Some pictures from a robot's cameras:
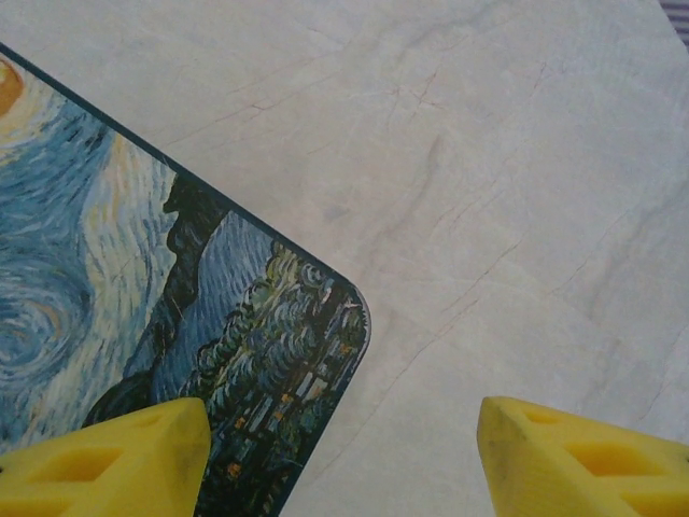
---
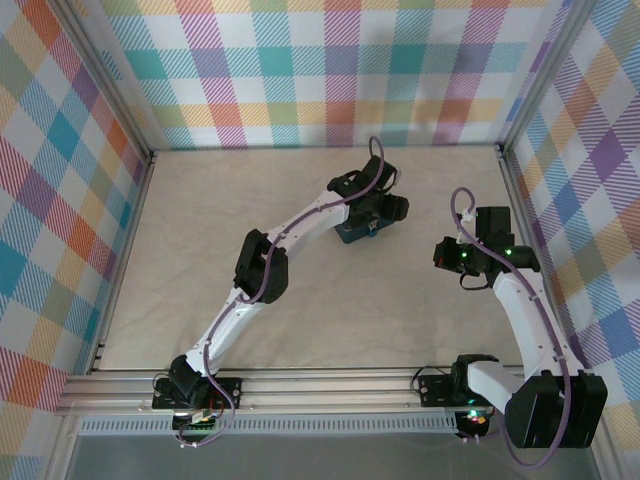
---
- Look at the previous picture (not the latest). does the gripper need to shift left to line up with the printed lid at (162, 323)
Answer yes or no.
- Yes.
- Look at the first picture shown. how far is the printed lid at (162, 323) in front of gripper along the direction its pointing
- About 1.2 cm.
